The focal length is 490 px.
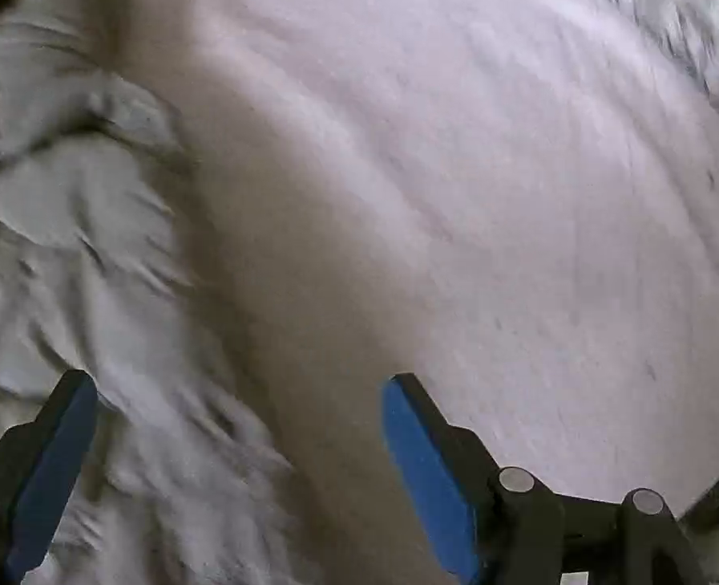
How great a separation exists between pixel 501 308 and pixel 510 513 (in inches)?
6.40

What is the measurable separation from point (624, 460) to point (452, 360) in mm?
102

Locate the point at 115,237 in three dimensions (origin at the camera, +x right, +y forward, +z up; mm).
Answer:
(-101, 184, 22)

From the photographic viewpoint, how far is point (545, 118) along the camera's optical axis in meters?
0.271

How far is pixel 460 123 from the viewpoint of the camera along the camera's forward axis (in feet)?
0.896

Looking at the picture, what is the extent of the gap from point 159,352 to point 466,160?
188 millimetres

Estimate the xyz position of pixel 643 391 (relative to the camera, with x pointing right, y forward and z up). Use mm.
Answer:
(144, 211, -50)

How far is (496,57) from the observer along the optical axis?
296mm

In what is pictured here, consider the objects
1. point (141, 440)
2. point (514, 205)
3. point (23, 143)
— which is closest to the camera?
point (141, 440)

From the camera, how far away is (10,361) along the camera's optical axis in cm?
16.6

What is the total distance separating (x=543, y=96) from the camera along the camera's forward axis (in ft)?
0.914

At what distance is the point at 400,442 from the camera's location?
0.104 metres

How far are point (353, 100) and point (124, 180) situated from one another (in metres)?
0.150

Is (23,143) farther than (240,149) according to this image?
No

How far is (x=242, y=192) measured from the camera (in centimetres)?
25.1

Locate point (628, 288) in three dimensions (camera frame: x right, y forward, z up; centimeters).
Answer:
(14.2, 22.8, -0.1)

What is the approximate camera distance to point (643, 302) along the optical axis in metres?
0.225

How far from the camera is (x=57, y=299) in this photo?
176 millimetres

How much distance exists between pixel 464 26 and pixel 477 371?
241 mm

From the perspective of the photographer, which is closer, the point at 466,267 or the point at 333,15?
the point at 466,267

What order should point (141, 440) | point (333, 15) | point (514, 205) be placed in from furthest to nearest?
point (333, 15)
point (514, 205)
point (141, 440)

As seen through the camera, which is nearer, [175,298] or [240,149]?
[175,298]

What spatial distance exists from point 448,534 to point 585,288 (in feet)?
0.605
